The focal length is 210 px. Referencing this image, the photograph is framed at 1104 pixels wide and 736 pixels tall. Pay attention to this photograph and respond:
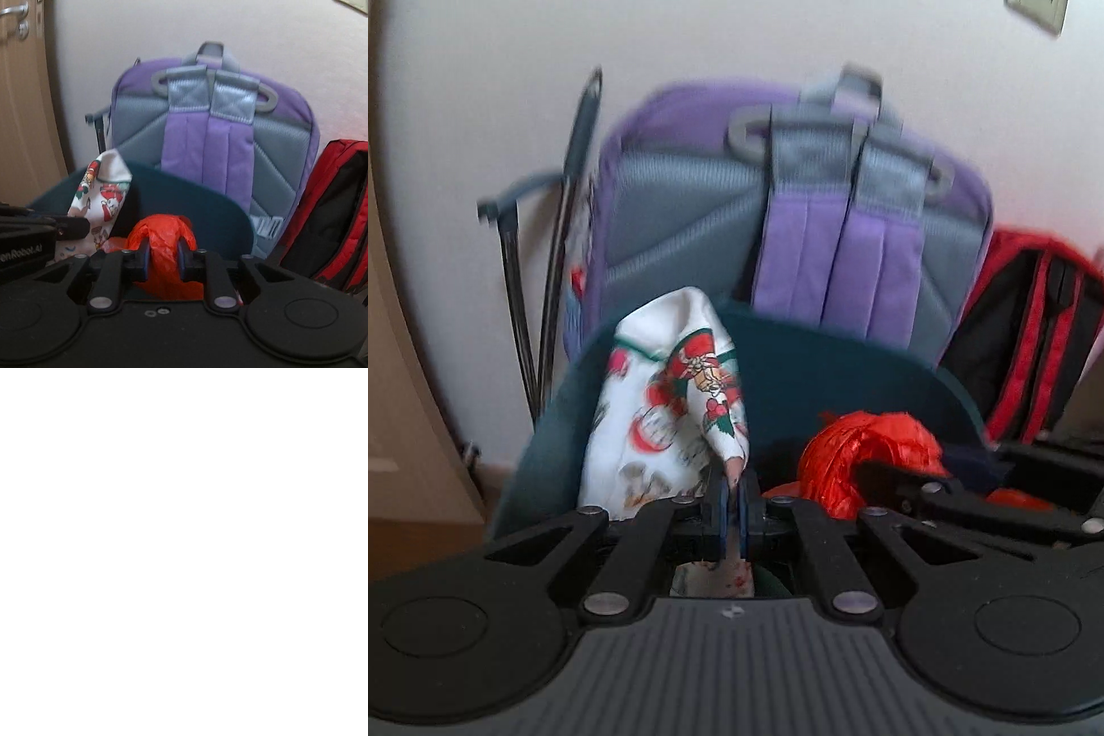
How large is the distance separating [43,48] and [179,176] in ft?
1.637

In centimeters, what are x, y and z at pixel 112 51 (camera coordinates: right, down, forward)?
(-15.8, -31.4, 40.0)

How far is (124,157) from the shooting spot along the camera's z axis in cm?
31.0

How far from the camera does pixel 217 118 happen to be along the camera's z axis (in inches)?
8.75

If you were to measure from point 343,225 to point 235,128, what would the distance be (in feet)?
0.971

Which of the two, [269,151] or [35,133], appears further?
[35,133]

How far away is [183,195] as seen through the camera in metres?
0.252

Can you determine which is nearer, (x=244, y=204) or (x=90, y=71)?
(x=244, y=204)

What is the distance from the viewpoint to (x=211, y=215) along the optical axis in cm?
24.2

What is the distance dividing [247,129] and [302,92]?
214 mm

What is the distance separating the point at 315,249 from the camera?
0.337 meters

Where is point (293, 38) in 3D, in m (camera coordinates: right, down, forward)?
(0.199, -0.255, 0.267)

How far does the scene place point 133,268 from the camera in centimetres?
8.8

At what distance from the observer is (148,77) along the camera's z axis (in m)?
0.240

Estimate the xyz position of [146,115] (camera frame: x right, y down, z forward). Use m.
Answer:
(-0.049, -0.090, 0.265)

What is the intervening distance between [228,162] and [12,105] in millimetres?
630

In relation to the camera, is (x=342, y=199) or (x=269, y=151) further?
(x=342, y=199)

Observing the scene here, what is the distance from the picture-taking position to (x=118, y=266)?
7.8 centimetres

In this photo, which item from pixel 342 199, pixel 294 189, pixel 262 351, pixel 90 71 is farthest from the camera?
pixel 90 71

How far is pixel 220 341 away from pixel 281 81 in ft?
1.304

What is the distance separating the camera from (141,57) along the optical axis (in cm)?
39.2

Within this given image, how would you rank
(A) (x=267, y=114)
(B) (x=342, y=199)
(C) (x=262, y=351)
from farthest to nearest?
(B) (x=342, y=199), (A) (x=267, y=114), (C) (x=262, y=351)

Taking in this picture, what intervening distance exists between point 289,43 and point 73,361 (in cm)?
43.5
